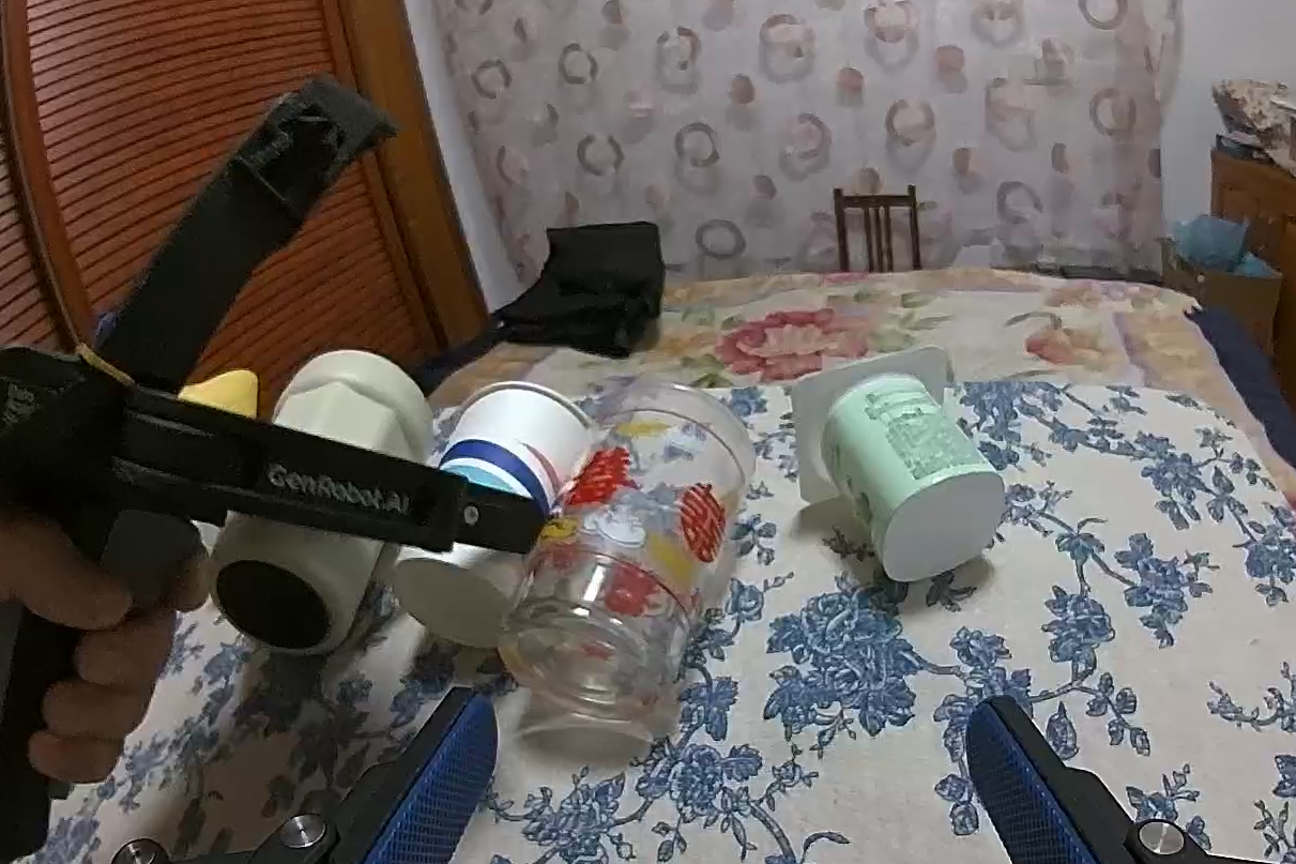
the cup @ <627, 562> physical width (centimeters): 5
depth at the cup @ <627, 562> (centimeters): 18
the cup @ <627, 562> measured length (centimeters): 11
